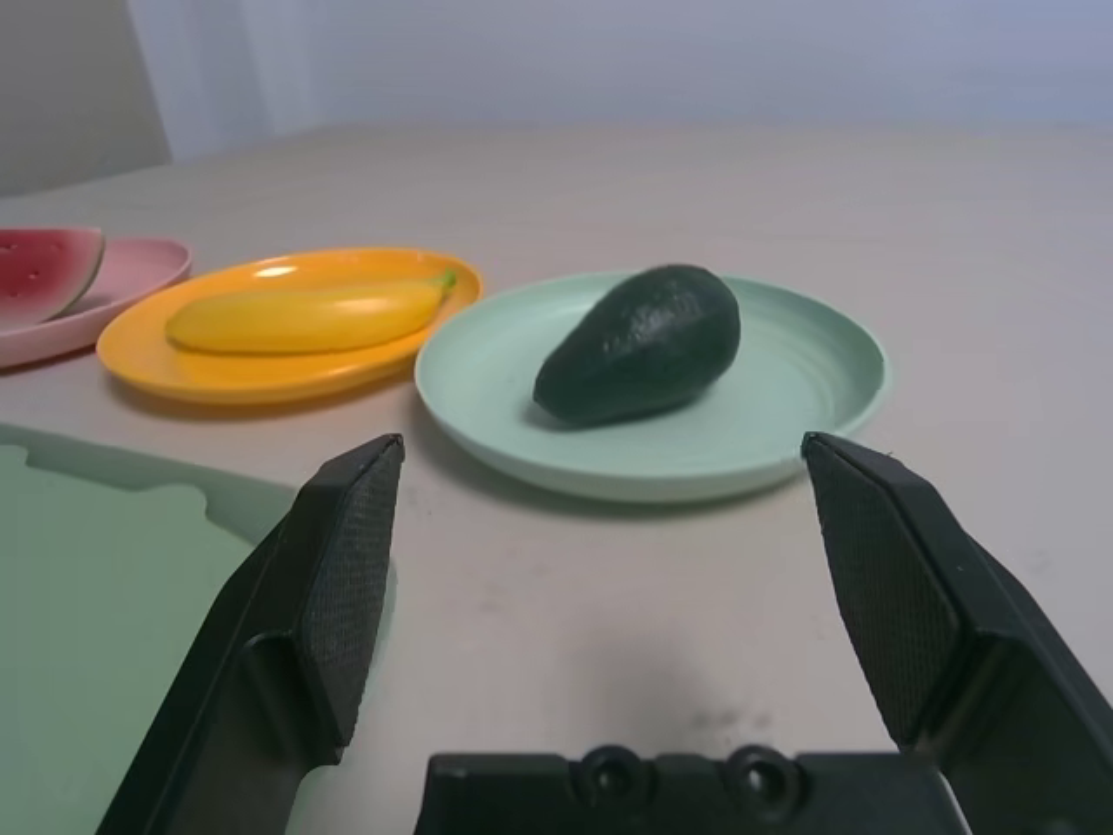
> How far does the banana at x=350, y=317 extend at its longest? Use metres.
Roughly 0.143 meters.
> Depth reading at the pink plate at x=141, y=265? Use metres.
Looks like 0.467 meters.
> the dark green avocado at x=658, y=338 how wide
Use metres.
Maybe 0.053 meters.
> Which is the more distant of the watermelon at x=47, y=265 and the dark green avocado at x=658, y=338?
The watermelon is further.
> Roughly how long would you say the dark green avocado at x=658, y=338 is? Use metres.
Around 0.079 meters, longest side.
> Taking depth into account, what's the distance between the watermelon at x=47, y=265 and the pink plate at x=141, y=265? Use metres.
Just about 0.069 meters.
